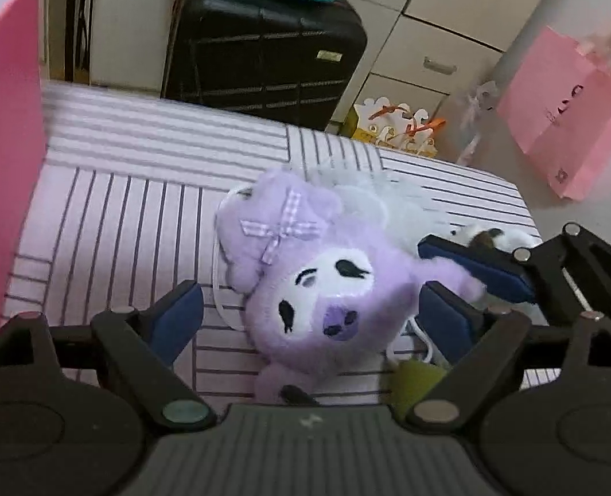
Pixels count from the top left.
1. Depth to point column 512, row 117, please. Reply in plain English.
That's 34.2 in.
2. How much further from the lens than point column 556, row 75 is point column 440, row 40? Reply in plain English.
Around 8.4 in, I think.
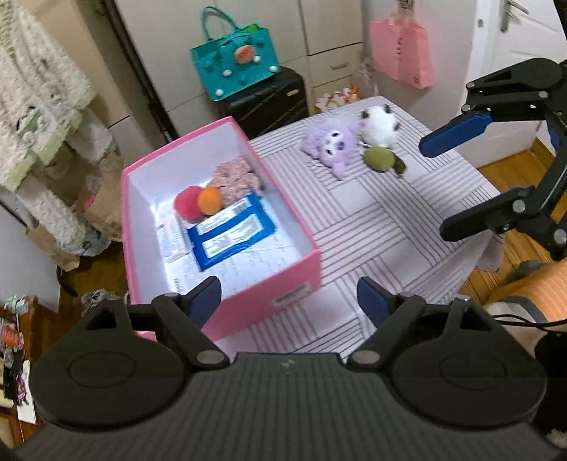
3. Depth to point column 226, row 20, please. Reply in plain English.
That's 32.1 in.
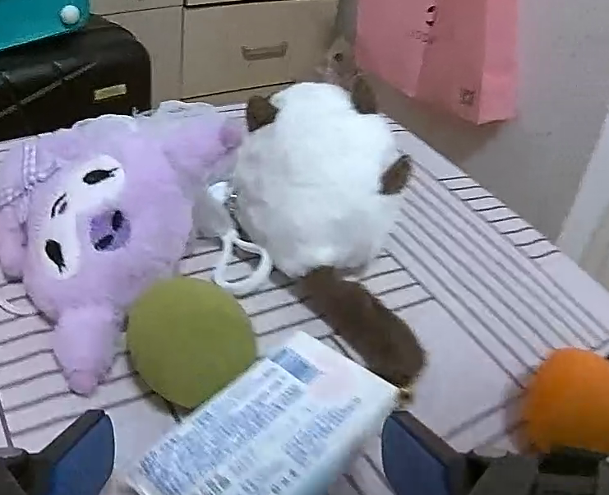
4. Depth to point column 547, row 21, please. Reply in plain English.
That's 30.7 in.
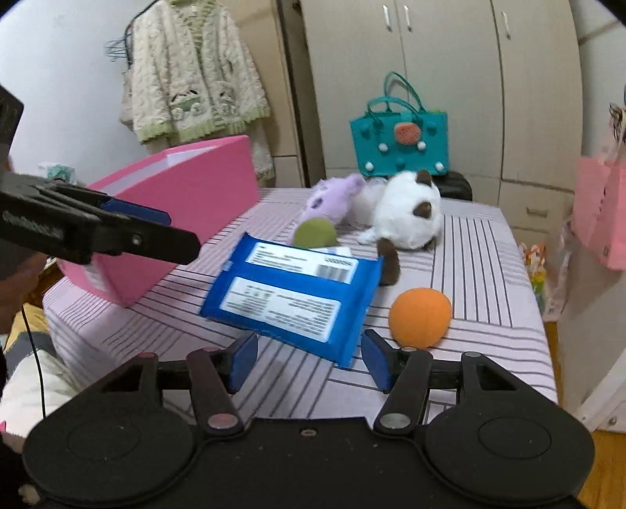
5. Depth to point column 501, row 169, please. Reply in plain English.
That's 33.5 in.
